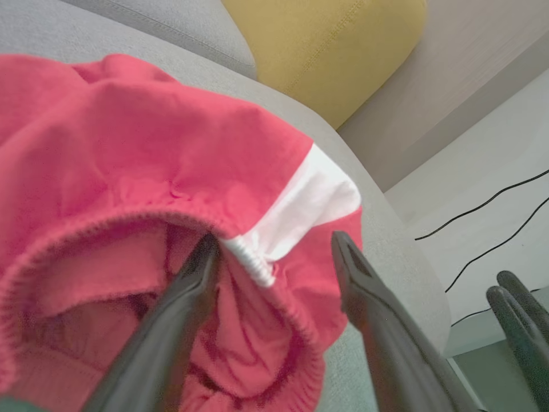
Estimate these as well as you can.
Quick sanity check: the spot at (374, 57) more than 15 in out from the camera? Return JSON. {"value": true}
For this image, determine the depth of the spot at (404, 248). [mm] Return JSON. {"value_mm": 467}
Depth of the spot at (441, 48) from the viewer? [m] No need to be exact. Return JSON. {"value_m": 0.71}
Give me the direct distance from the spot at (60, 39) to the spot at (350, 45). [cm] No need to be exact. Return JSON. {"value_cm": 61}
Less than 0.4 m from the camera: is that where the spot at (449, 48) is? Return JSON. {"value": false}
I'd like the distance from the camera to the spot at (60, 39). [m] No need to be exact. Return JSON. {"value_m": 0.22}
